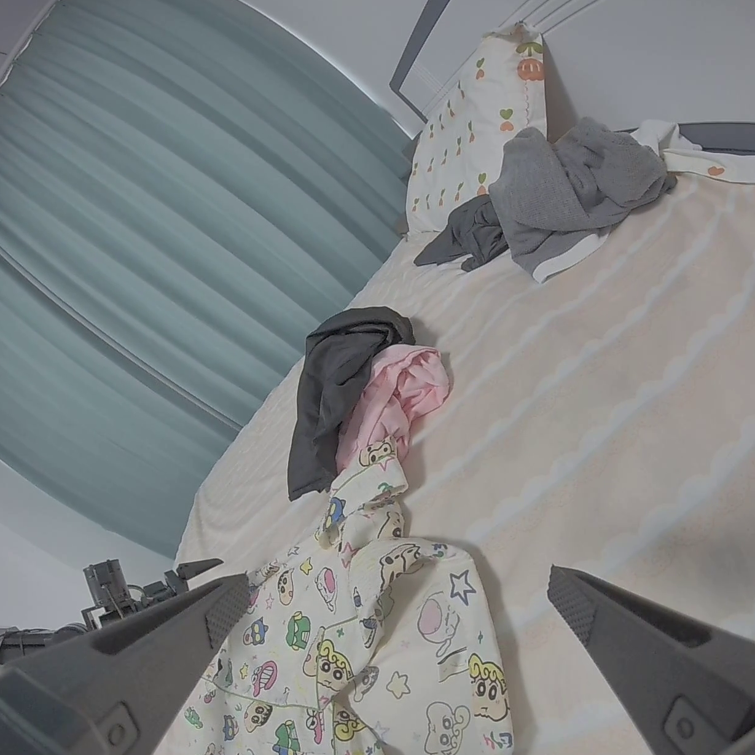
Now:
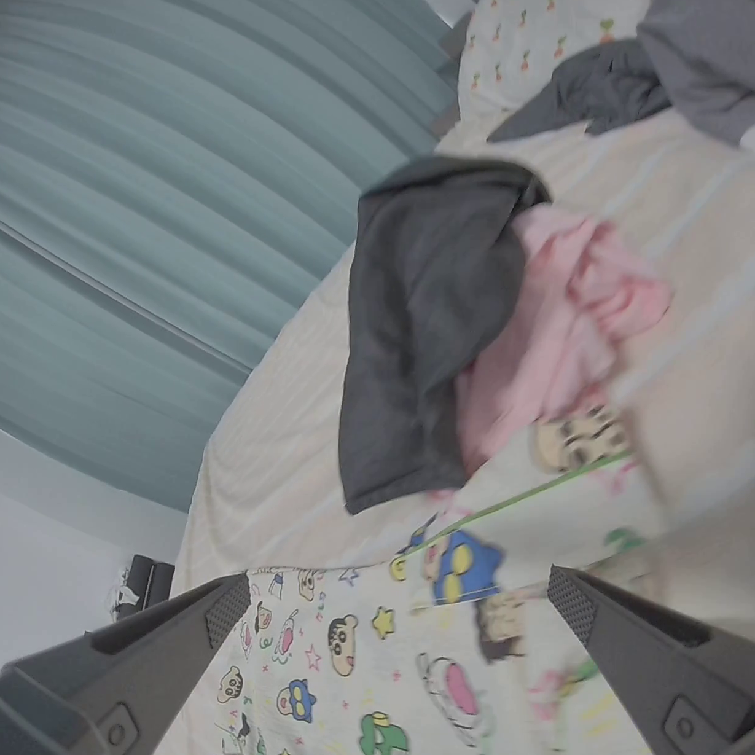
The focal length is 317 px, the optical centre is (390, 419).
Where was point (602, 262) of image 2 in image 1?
[414, 376]
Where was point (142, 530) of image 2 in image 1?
[126, 572]
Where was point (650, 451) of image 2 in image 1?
[423, 464]
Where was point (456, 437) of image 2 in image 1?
[335, 462]
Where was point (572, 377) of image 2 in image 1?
[378, 433]
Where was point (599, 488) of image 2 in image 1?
[378, 468]
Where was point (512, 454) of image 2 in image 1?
[352, 463]
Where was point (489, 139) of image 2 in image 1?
[415, 262]
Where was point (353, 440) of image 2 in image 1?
[294, 464]
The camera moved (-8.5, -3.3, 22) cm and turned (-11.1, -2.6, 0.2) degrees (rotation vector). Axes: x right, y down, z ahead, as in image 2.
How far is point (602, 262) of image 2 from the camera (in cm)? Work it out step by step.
In image 1: (414, 376)
Lens distortion: too large to triangulate
Depth ≈ 16.4 cm
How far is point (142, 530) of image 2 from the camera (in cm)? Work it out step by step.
In image 1: (126, 572)
Lens distortion: too large to triangulate
Depth ≈ 197.2 cm
